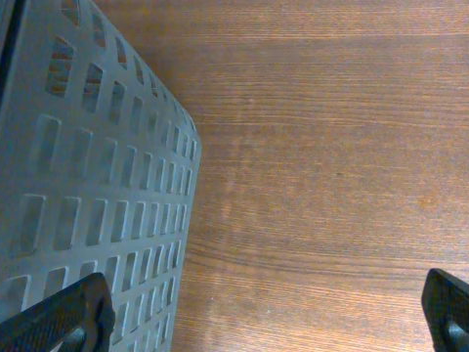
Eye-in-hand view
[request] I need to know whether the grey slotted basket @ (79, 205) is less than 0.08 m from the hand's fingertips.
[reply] no
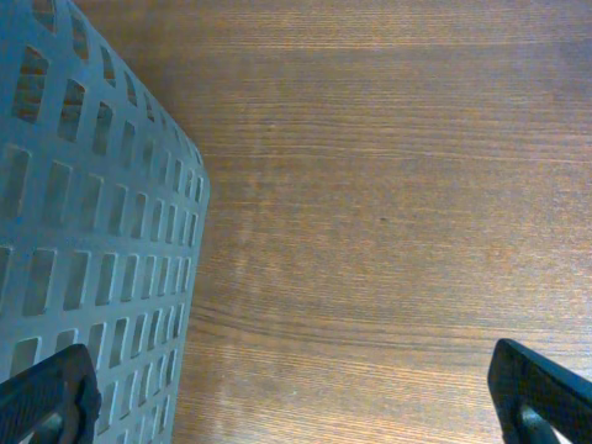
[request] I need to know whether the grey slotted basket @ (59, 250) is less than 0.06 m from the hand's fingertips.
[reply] no
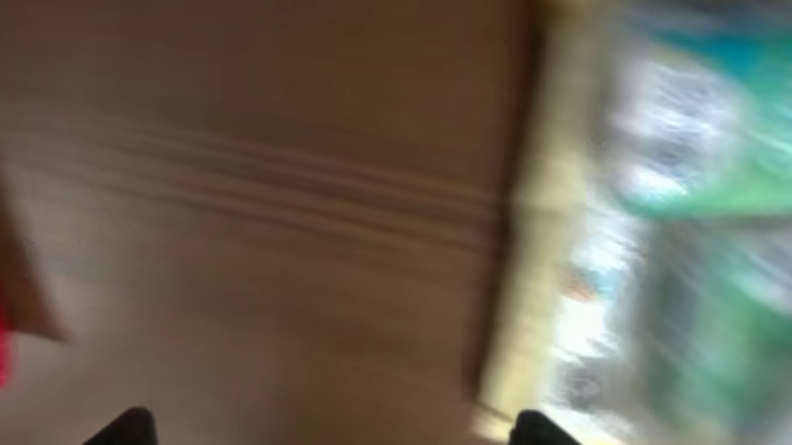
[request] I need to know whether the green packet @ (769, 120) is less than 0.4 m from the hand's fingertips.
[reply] yes
